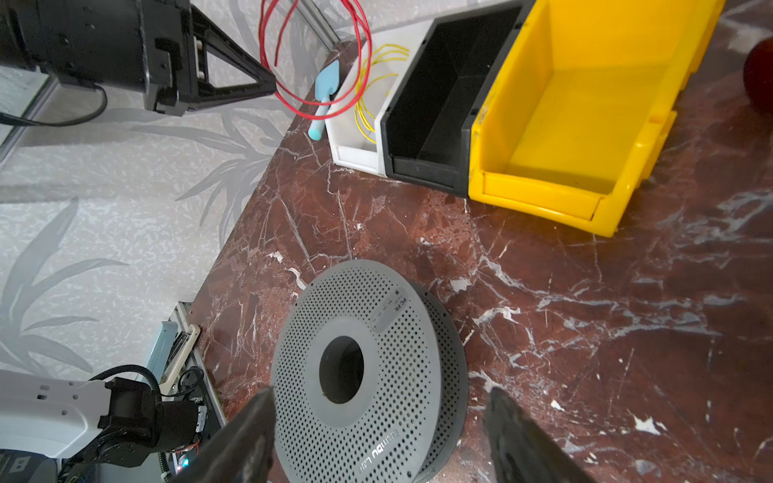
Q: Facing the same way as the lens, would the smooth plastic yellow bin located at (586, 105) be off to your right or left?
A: Right.
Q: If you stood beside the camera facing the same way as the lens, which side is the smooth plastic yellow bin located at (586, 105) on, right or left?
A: Right.
